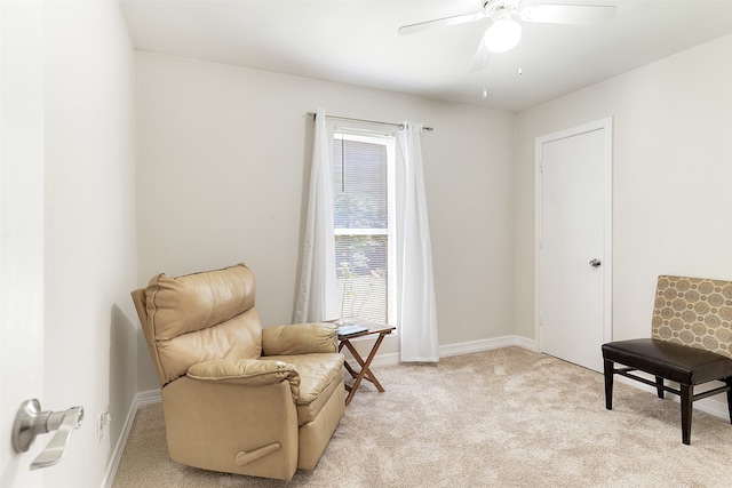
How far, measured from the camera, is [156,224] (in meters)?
2.80

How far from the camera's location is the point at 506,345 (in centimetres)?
415

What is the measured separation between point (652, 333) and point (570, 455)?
4.37 ft

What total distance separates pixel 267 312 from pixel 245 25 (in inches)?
80.9

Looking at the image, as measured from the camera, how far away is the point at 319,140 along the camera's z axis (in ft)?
10.4

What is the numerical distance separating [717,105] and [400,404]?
2.96 metres

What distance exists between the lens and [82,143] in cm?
151

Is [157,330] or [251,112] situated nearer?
[157,330]

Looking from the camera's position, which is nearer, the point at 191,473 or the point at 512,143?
the point at 191,473

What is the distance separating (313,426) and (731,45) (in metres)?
3.49

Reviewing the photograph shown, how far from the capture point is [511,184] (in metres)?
4.20

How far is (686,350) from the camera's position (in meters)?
2.45

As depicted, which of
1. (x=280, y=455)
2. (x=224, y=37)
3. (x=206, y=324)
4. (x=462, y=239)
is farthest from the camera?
(x=462, y=239)

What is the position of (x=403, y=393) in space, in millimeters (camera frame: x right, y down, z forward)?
(281, 1131, 2904)

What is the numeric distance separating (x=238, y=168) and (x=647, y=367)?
3.12 m

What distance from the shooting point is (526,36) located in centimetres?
254

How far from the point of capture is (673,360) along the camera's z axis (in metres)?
2.27

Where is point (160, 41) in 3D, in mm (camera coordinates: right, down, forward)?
(-1408, -1388, 2639)

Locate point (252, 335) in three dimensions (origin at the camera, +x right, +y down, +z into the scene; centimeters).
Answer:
(-72, 58, 244)

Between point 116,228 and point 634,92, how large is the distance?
3.80 m

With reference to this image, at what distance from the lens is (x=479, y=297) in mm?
4031

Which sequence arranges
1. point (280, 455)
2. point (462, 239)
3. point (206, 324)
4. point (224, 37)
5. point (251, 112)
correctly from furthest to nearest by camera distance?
point (462, 239)
point (251, 112)
point (224, 37)
point (206, 324)
point (280, 455)

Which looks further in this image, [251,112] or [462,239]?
[462,239]
